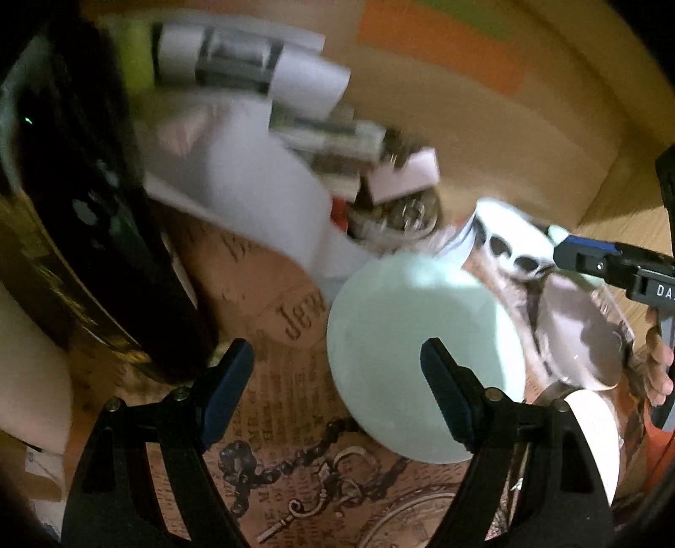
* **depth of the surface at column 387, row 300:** 8.3 in
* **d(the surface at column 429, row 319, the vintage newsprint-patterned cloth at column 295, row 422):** 5.4 in
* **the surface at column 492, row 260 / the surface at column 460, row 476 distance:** 9.4 in
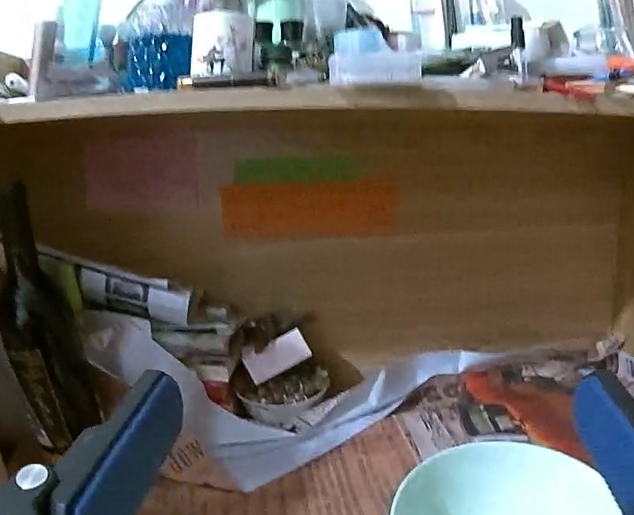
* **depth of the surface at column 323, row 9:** 15.9 in
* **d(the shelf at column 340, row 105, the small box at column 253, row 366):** 11.5 in
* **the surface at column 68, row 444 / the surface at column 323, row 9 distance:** 17.4 in
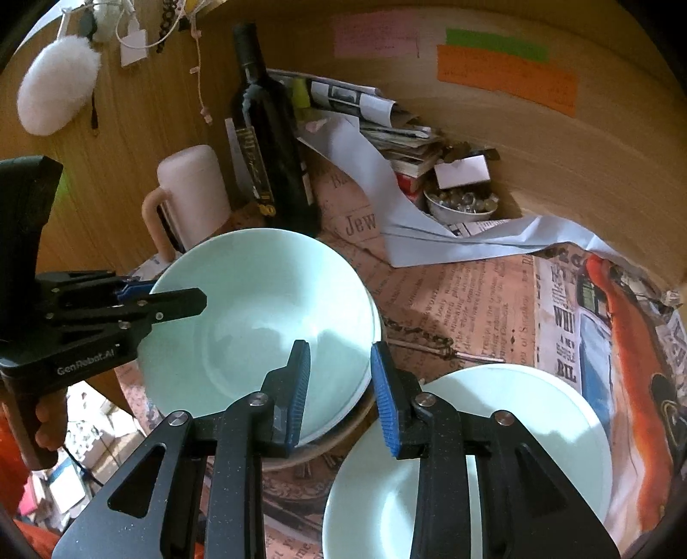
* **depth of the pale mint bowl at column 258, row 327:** 7.1 in
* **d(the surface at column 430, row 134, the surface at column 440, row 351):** 10.2 in
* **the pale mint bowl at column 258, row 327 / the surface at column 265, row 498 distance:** 4.7 in
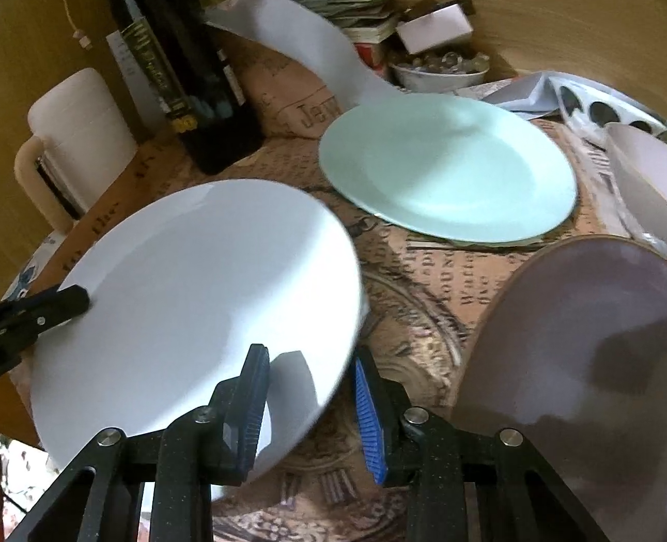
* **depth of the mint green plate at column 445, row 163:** 8.0 in
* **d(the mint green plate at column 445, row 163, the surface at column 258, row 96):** 6.4 in
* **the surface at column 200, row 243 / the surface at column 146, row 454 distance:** 5.2 in
